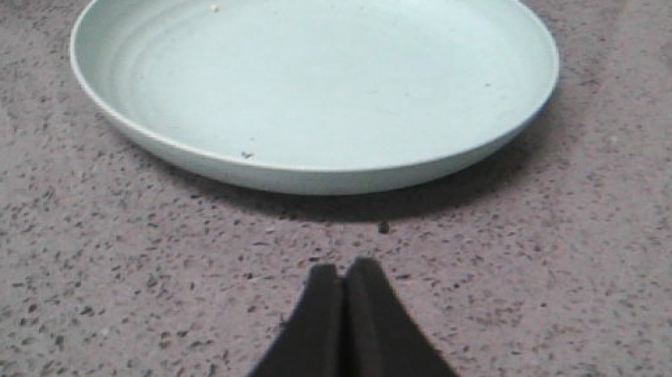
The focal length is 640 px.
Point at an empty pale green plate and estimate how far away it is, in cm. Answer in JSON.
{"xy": [316, 59], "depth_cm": 29.8}
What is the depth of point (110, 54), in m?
0.27
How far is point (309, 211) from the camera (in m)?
0.22
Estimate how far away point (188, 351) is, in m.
0.17
